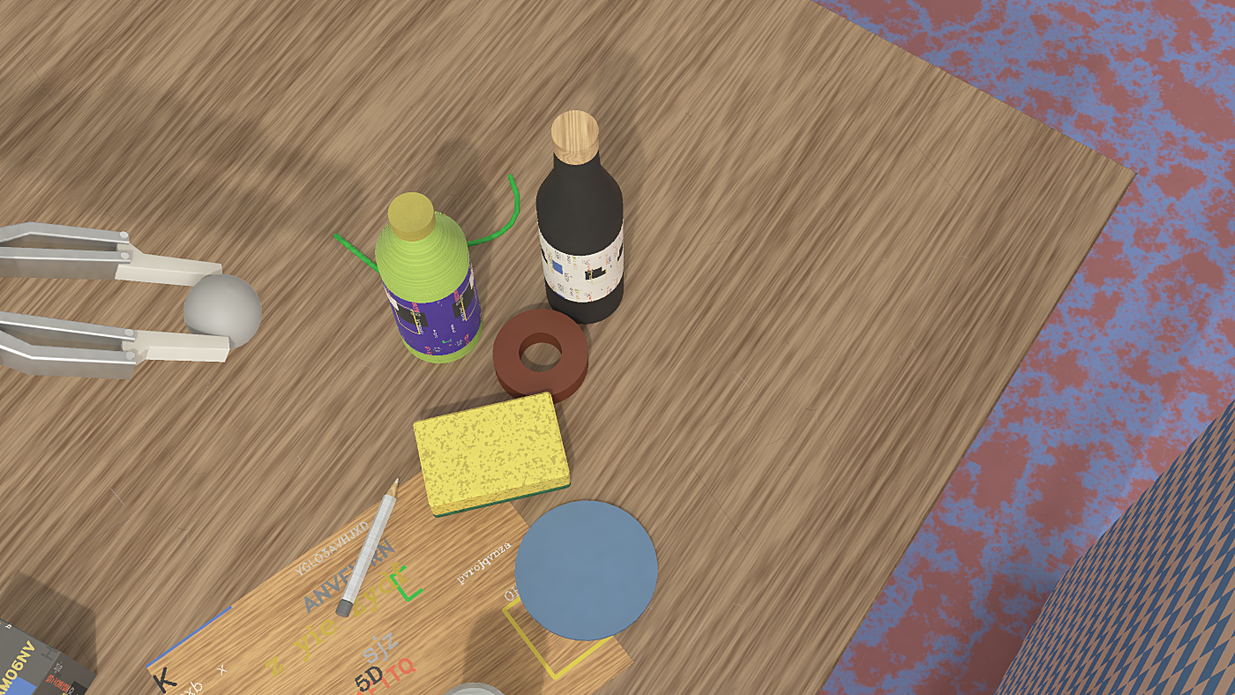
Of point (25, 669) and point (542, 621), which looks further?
point (542, 621)

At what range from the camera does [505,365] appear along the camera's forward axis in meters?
1.144

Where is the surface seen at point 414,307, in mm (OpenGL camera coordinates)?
(-141, 28, -1075)

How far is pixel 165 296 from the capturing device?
1.189 metres

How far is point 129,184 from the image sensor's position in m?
1.229

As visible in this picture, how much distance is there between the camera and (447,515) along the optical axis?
1.116 meters

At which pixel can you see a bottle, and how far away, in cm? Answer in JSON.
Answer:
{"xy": [580, 224], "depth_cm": 104.0}

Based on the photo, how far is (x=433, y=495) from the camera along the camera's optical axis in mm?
1091

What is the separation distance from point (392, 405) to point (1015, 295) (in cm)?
48.1

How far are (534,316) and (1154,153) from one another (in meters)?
1.424

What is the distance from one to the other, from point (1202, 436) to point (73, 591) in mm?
1031

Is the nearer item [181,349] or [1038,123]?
[181,349]

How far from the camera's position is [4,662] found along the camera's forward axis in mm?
1002

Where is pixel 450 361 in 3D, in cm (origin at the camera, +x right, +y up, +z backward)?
(-12.6, -1.0, -116.4)

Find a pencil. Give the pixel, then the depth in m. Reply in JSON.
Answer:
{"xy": [367, 552], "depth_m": 1.097}

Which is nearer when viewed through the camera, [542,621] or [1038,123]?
[542,621]

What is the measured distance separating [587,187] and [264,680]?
408 mm

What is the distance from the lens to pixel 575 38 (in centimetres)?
128.1

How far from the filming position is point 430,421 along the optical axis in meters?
1.114
